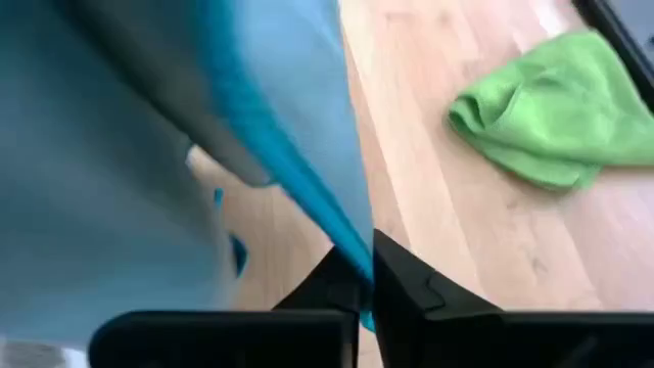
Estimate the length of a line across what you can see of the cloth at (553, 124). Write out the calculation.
Physical span ≈ 13.3 cm
Edge pixels: (517, 59), (588, 185)
Span in the image = √((588 − 517)² + (185 − 59)²) = 145 px
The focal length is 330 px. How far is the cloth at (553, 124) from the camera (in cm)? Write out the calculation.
Distance from the camera = focal length × physical span ÷ span in the image = 330 × 13.3 ÷ 145 = 30.3 cm
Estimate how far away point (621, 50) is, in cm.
36.2
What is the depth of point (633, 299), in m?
0.259
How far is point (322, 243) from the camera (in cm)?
23.4
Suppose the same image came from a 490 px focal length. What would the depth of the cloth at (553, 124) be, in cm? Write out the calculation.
Distance from the camera = focal length × physical span ÷ span in the image = 490 × 13.3 ÷ 145 = 44.9 cm
